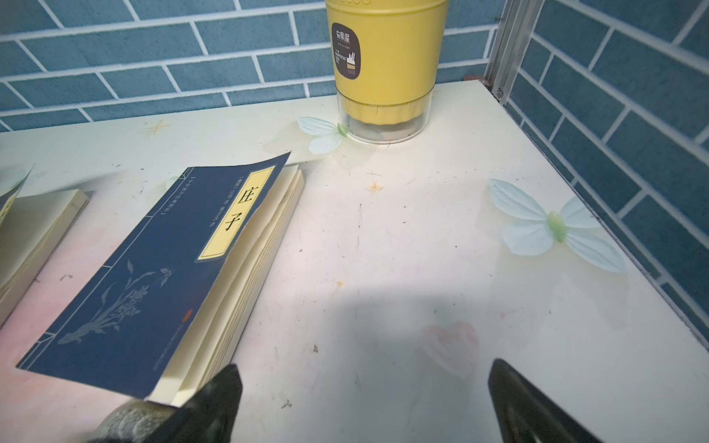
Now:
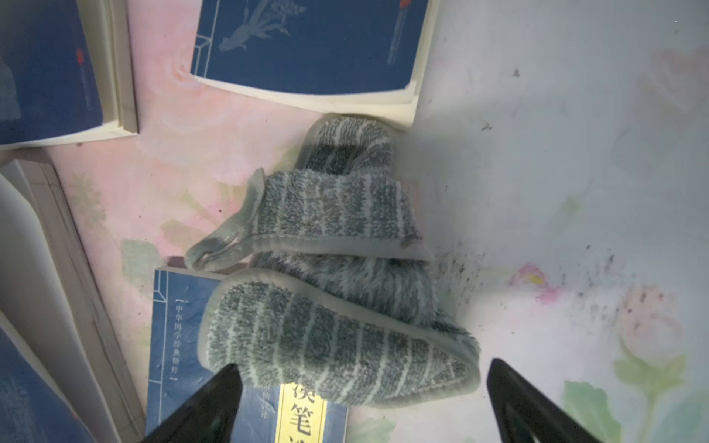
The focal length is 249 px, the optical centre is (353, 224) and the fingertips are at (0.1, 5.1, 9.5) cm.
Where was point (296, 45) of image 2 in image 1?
[119, 340]
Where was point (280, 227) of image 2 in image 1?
out of view
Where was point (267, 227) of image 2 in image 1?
out of view
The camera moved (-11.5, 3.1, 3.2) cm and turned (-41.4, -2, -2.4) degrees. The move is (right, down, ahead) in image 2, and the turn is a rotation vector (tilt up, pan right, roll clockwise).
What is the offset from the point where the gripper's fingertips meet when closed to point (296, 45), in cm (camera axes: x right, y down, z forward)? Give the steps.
In image 1: (119, 340)
Lens distortion: small
With the camera's turn undone = (119, 340) rotated by (41.4, 2, 2.4) degrees = (143, 141)
Parallax in x = 143 − 296 = -153 px
Pixels from centre = 143 − 353 = -210 px
Depth = (focal length × move right − pixels from centre × move ahead) / parallax = (249 × (-11.5) − (-210) × 3.2) / (-153) = (-2863.5 − (-672)) / (-153) = -2191.5 / (-153) = 14.3 cm
Right of the camera ≈ -3.3 cm
Down from the camera ≈ -9.6 cm
Offset = (right, down, depth) − fingertips = (-3.3, -9.6, 14.3) − (0.1, 5.1, 9.5) = (-3.4, -14.7, 4.8) cm
Between the fingers? no
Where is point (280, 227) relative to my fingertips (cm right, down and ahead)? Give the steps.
In image 1: out of view, so can't triangulate
Estimated depth ≈ 11.2 cm
Right of the camera = (x − centre x) × depth / focal length = (280 − 353) × 11.2 / 249 = -3.3 cm
Down from the camera = (y − centre y) × depth / focal length = (227 − 224) × 11.2 / 249 = 0.1 cm
Offset = (right, down, depth) − fingertips = (-3.3, 0.1, 11.2) − (0.1, 5.1, 9.5) = (-3.4, -5.0, 1.7) cm
Between the fingers? no
